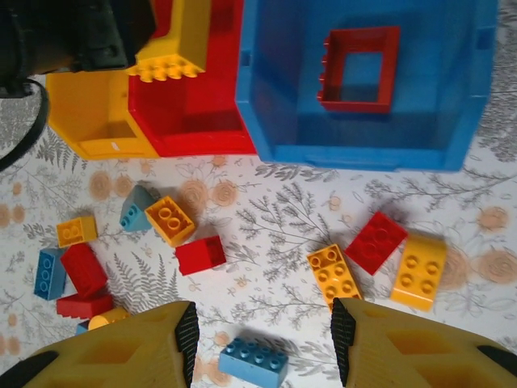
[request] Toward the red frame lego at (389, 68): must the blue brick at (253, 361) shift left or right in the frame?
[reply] right
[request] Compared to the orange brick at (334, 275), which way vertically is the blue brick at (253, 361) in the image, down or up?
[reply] down
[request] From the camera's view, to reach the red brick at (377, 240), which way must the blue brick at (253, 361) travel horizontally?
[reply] right
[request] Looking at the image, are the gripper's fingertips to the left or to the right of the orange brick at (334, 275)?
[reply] left
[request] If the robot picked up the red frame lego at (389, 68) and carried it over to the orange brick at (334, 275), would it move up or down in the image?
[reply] down
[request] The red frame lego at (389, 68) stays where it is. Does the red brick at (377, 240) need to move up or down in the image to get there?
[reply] up
